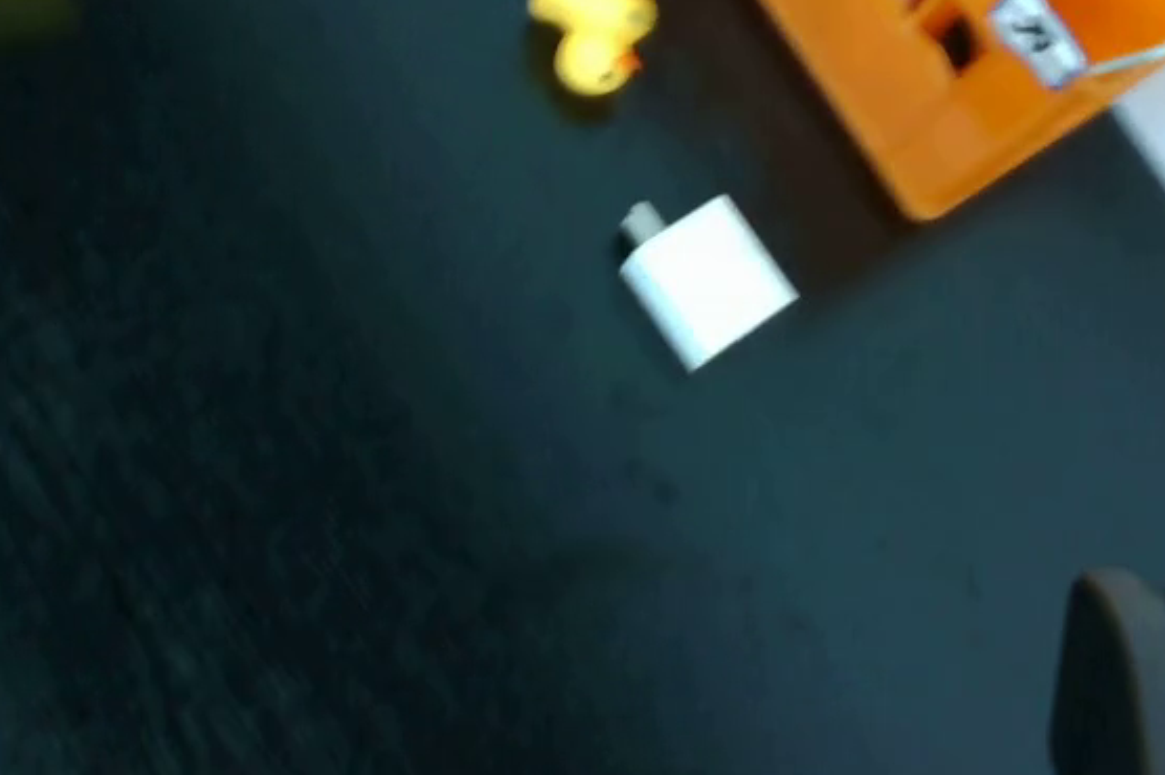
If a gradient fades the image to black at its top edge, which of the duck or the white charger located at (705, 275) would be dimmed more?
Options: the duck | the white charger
the duck
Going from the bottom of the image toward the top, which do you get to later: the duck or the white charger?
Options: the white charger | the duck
the duck
